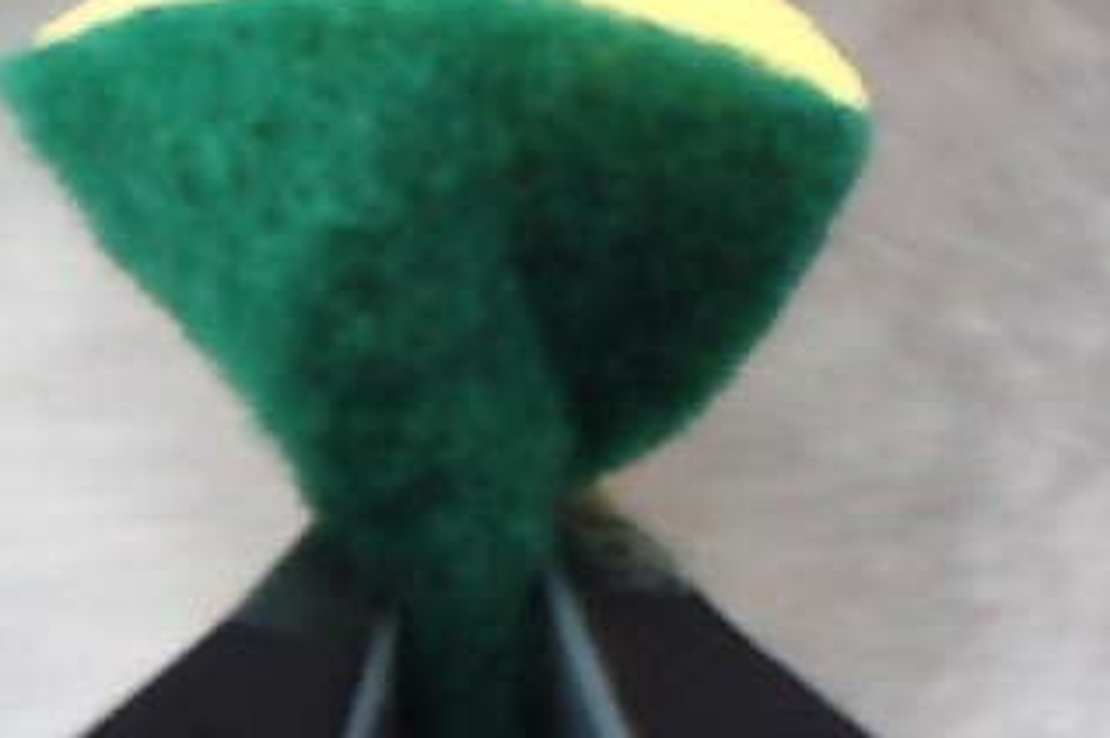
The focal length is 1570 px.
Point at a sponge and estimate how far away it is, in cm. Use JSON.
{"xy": [477, 187], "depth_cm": 10.1}
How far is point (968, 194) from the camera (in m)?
0.151
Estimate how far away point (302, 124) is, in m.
0.101
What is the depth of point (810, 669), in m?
0.160
